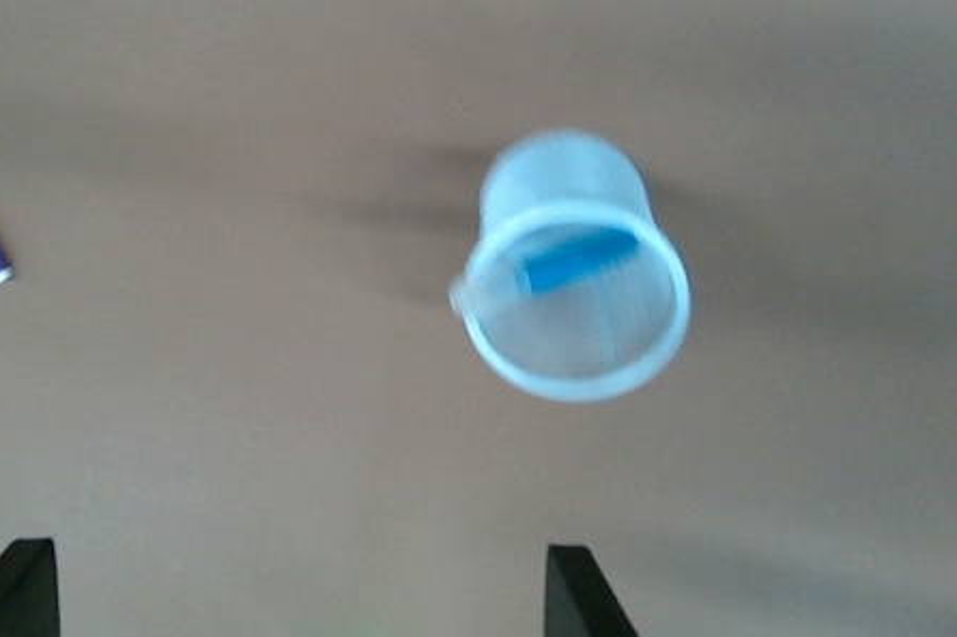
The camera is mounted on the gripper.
What width must the gripper clear to close on the light blue cup? Use cm. Round it. Answer in JSON.
=> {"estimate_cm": 9}
